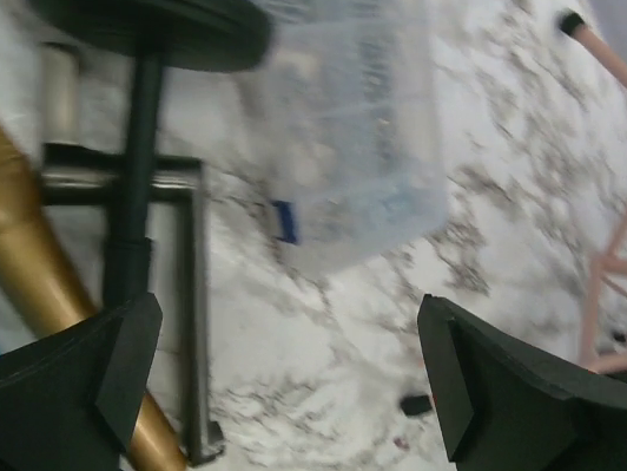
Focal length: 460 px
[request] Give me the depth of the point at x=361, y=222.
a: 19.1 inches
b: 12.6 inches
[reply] b
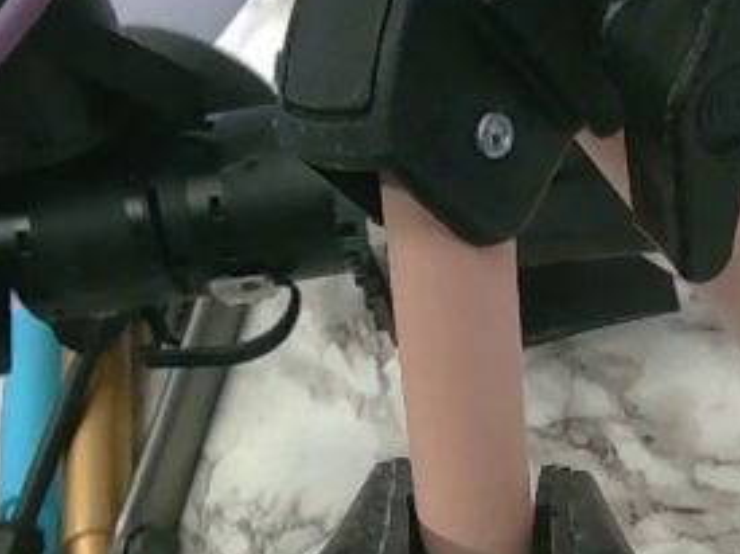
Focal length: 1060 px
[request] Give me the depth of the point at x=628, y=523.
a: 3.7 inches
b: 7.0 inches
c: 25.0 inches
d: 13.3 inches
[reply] d
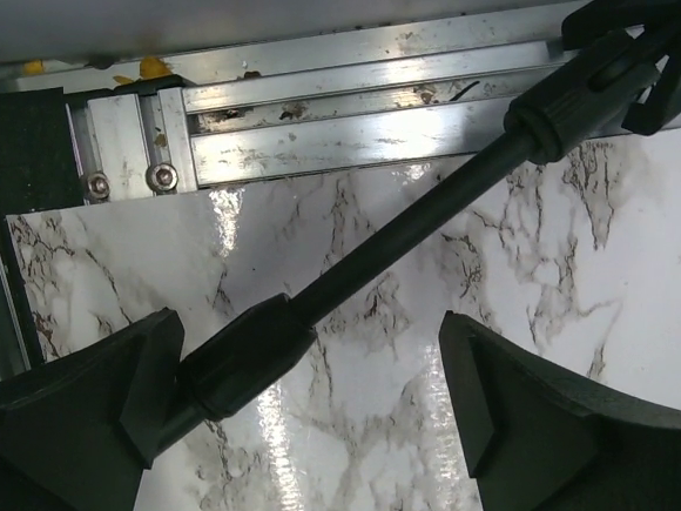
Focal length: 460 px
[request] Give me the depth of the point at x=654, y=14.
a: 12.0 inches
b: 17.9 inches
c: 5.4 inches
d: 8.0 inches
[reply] c
